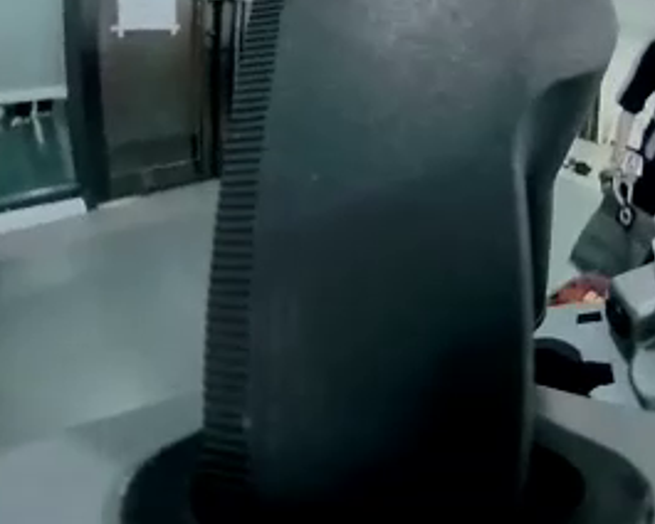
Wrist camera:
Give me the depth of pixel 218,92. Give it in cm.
Roughly 224.8 cm from the viewpoint.
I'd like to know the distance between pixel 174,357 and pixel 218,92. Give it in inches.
About 67.4 in.
